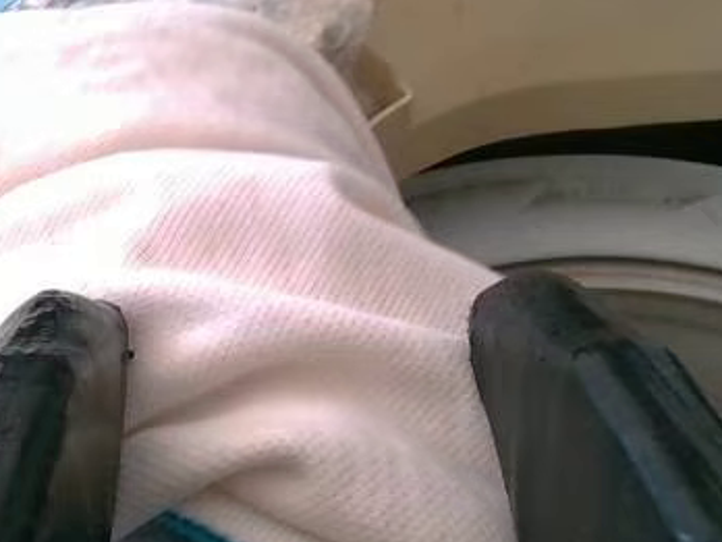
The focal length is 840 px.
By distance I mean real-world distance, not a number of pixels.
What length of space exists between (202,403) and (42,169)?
0.186ft

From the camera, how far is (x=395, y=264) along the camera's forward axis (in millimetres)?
118

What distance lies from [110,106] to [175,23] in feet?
0.138

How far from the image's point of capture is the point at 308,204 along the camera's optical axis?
0.120 meters

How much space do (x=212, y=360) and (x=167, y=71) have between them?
0.272ft

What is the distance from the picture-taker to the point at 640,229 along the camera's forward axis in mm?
381

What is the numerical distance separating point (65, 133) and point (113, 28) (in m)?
0.044

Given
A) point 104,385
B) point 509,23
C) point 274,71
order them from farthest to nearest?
point 509,23, point 274,71, point 104,385

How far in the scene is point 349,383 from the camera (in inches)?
3.78

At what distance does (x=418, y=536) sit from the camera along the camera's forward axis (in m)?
0.085

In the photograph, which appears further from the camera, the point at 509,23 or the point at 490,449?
the point at 509,23

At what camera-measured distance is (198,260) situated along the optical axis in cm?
10.8

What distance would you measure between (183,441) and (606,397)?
44 millimetres

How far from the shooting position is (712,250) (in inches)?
14.99

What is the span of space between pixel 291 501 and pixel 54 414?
0.028m

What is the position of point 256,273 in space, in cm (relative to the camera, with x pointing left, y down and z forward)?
(1.4, 0.0, 10.9)

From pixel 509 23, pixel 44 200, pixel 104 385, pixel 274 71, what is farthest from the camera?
pixel 509 23

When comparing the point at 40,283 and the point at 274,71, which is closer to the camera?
the point at 40,283

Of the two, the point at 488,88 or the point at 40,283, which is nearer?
the point at 40,283

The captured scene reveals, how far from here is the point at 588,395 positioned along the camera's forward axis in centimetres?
7.4

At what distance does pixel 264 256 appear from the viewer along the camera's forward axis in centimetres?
11.1

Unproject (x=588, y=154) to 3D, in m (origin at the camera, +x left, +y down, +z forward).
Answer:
(-0.098, -0.051, 0.379)

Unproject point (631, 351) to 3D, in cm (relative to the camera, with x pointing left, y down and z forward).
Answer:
(-2.3, 0.7, 7.6)
